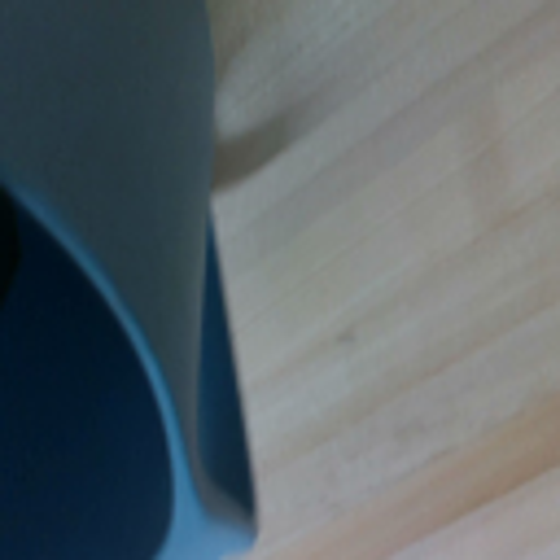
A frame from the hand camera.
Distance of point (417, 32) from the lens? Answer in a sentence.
The image puts point (417, 32) at a depth of 15.0 cm.
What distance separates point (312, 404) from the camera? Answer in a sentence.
From the viewpoint of this photo, point (312, 404) is 21.2 cm away.
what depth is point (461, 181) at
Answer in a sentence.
In this image, the depth of point (461, 181) is roughly 17.2 cm.
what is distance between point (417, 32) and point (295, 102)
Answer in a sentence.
A straight line from point (417, 32) to point (295, 102) would be 3.6 cm long.
